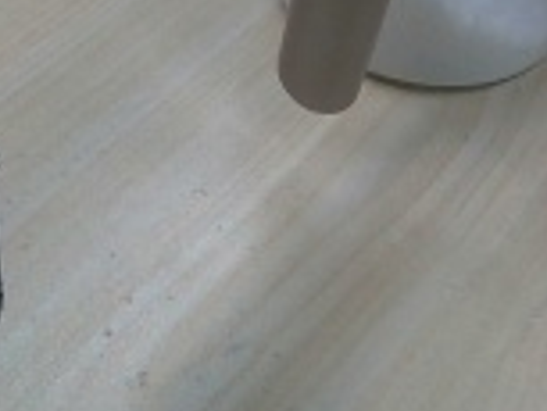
<question>The surface at column 227, row 44 or the surface at column 402, row 259: which one is nearer the camera?</question>
<answer>the surface at column 402, row 259</answer>
<question>Range to the surface at column 352, row 377?</question>
<answer>~15.5cm</answer>
<question>Tell me the distance between the surface at column 380, row 369 and the surface at column 227, row 44.</question>
<answer>~9.1cm</answer>
<question>Estimate how far from the lens the surface at column 380, row 369 is.</question>
<answer>~15.6cm</answer>
<question>Report the depth value at the surface at column 194, row 212.</question>
<answer>~17.0cm</answer>
<question>Distance, the surface at column 352, row 377 to the surface at column 523, row 287?</question>
<answer>~4.3cm</answer>
<question>Can you tell how far the surface at column 523, row 287 is from the camera?</question>
<answer>~16.9cm</answer>
